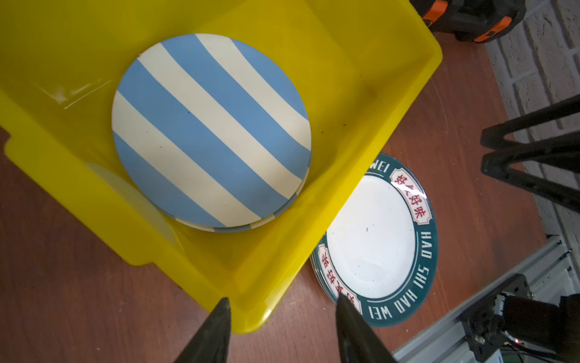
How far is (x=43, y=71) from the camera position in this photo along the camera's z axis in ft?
0.50

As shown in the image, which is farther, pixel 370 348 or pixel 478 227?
pixel 478 227

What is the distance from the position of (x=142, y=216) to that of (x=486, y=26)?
0.68 m

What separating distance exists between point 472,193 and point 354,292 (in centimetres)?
34.6

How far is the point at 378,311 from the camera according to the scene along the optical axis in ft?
0.85

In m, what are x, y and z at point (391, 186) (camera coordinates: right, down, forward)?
(0.160, -0.002, 0.307)

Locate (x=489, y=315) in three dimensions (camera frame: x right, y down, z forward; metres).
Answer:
(0.350, 0.202, 0.346)

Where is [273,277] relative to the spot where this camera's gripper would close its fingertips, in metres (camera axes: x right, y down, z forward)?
(-0.007, 0.007, 0.047)

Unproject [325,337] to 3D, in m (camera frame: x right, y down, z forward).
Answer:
(0.049, 0.169, 0.247)

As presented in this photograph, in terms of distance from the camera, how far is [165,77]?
0.688 feet

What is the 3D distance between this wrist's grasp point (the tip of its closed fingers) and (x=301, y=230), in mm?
73

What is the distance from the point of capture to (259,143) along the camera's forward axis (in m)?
0.24

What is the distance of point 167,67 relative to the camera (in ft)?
0.69

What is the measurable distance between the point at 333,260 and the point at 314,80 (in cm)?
23.6

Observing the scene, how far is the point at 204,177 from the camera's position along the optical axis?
209 millimetres

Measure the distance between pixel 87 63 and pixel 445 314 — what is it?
0.53 m

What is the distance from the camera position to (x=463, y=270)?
0.36 metres

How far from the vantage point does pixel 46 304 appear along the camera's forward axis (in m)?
0.17

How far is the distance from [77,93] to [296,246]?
0.23m

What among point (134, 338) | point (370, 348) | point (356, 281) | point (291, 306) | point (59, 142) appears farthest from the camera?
point (356, 281)

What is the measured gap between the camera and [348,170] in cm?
18.4

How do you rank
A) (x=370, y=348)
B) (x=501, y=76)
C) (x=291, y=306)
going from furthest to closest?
(x=501, y=76) > (x=291, y=306) > (x=370, y=348)

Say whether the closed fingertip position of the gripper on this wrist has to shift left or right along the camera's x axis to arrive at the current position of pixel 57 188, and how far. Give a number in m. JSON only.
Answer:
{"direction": "left", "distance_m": 0.120}

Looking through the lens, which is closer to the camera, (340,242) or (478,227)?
(340,242)

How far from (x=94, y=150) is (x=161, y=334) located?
17.0 cm

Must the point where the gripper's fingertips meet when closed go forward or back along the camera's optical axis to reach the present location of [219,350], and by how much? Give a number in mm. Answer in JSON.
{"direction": "back", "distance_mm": 20}

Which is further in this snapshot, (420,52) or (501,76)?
(501,76)
